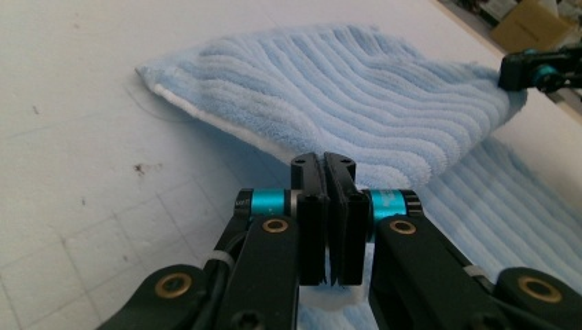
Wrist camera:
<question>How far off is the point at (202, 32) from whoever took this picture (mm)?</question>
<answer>223 millimetres</answer>
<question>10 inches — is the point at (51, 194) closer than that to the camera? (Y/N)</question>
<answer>Y</answer>
